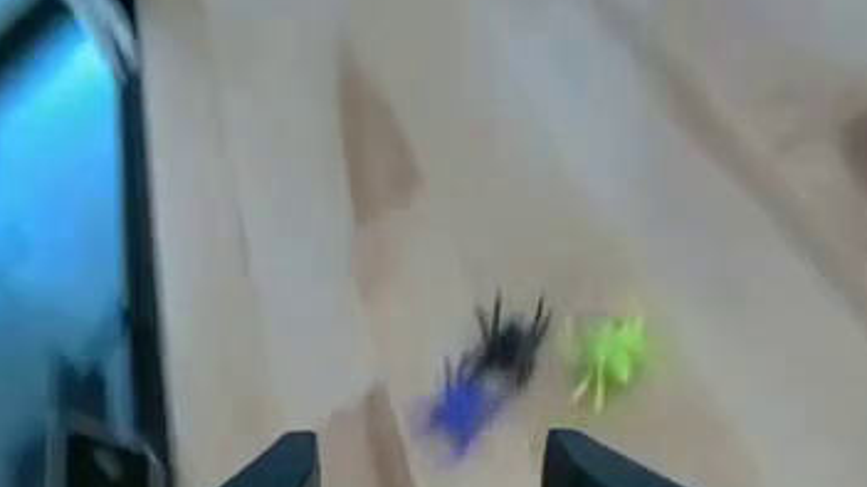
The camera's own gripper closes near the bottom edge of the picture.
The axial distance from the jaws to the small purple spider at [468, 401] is 130 mm.
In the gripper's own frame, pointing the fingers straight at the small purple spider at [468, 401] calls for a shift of 21 mm to the right and 53 mm down.
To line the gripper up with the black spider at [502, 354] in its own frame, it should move 32 mm to the right and 40 mm down.
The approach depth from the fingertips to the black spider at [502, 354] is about 135 mm.
